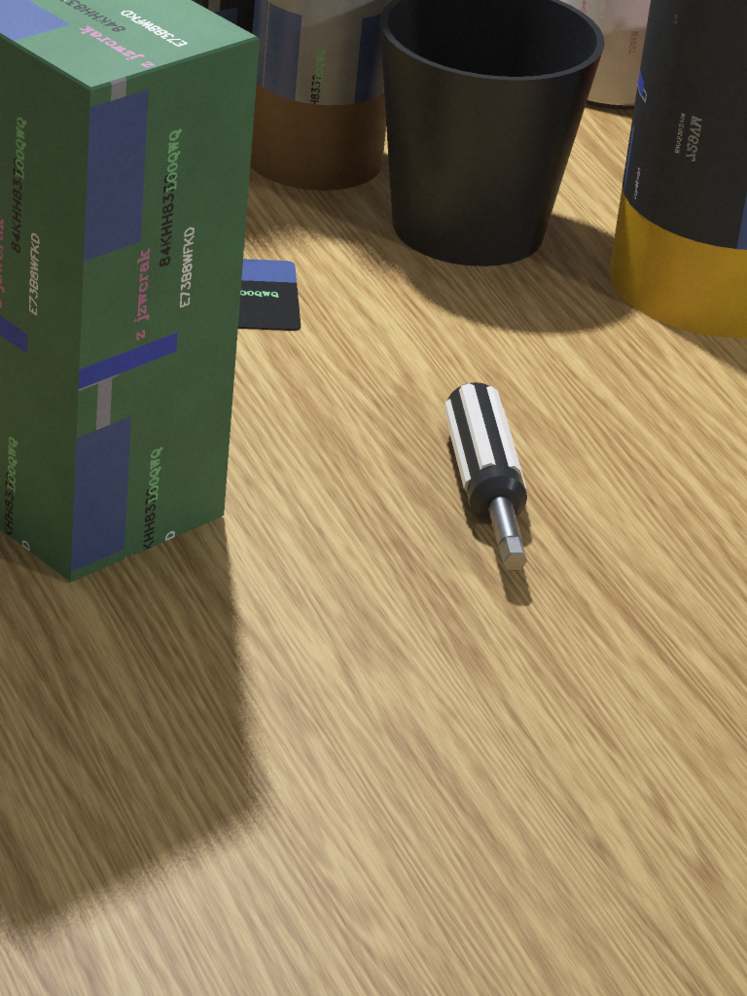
Input: Distance of the cup seen at (479, 127) from the lens? Answer in a sentence.
Output: By my estimate, the cup seen at (479, 127) is 1156 mm from the camera.
Input: Can you tell how far the screwdriver seen at (488, 465) is from the camera? Answer in a sentence.
Output: Seen from the camera, the screwdriver seen at (488, 465) lies at a depth of 1039 mm.
Input: For this image, determine the depth of pixel (59, 317). Answer in a sentence.
Output: By my estimate, pixel (59, 317) is 944 mm from the camera.
Input: Which is nearer to the camera, would you say: pixel (707, 902) or pixel (596, 109)? Answer in a sentence.
Output: The nearer to the camera, of pixel (707, 902) and pixel (596, 109), is pixel (707, 902).
Input: What distance is pixel (624, 39) from the camera at? Answer in a sentence.
Output: By my estimate, pixel (624, 39) is 1312 mm from the camera.
Input: Next: depth of pixel (224, 390) minus depth of pixel (328, 906). Answer in a sentence.
Output: From the viewpoint, pixel (224, 390) is farther than pixel (328, 906) by approximately 132 mm.
